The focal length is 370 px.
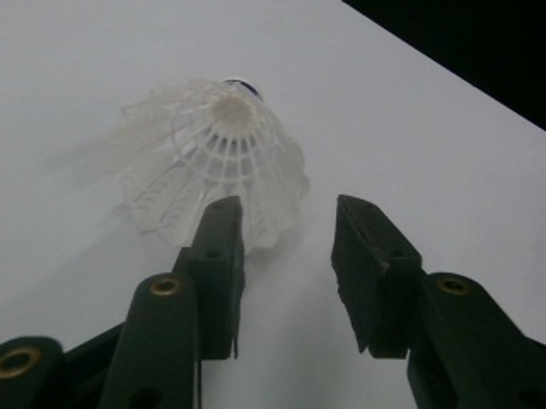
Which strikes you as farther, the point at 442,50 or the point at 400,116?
the point at 442,50

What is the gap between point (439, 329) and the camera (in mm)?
64

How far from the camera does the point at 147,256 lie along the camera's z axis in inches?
4.90

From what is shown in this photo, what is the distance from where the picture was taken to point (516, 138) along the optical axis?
26.0cm

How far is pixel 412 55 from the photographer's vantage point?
28.5cm

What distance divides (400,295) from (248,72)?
164mm

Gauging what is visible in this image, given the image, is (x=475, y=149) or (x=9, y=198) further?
(x=475, y=149)

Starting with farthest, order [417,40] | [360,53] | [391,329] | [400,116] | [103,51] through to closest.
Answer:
[417,40], [360,53], [400,116], [103,51], [391,329]

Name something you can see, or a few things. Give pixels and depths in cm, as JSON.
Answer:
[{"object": "shuttlecock", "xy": [210, 161], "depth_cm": 12.6}]

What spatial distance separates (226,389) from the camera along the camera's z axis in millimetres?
109

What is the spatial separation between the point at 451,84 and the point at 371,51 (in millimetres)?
65

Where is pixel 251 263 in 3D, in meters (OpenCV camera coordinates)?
(-0.008, 0.022, 0.137)

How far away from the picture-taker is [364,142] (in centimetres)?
20.3

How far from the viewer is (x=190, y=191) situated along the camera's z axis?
0.126m

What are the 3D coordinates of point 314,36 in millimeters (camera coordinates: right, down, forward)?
(28, -115, 254)

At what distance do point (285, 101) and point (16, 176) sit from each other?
0.432 ft

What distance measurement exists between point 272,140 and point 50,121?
0.298 ft

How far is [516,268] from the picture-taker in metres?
0.184
